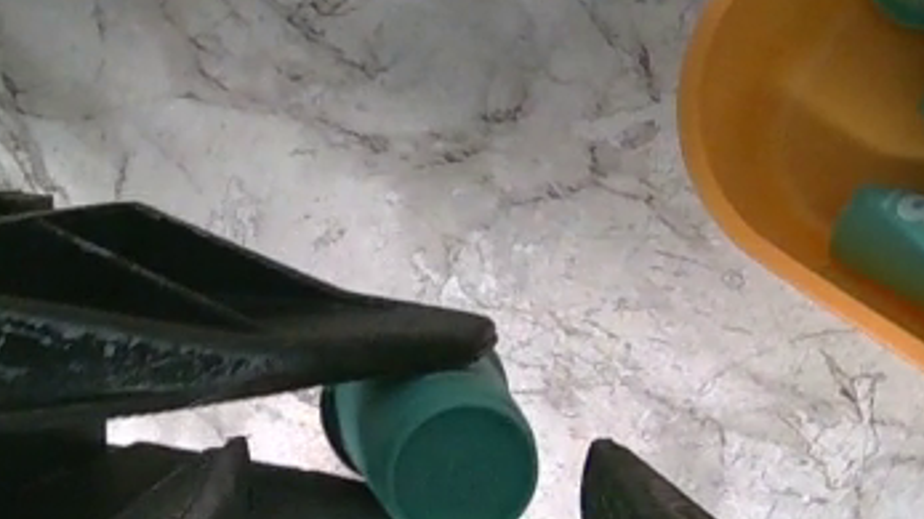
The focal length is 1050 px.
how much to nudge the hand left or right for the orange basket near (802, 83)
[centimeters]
For the orange basket near (802, 83): 12 centimeters to the right.
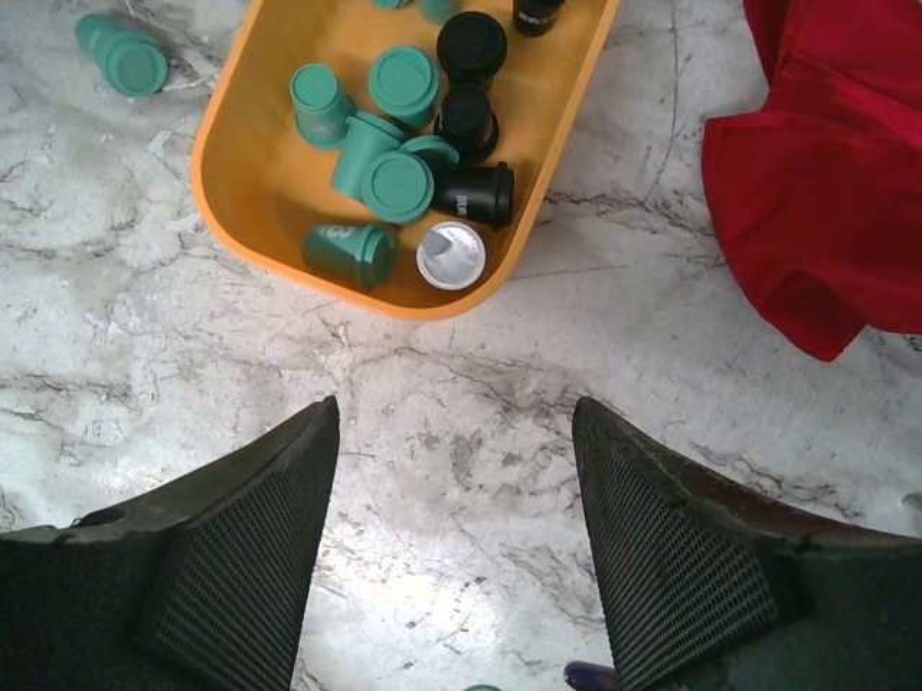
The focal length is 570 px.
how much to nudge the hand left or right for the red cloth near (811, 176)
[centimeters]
For the red cloth near (811, 176): 19 centimeters to the right.
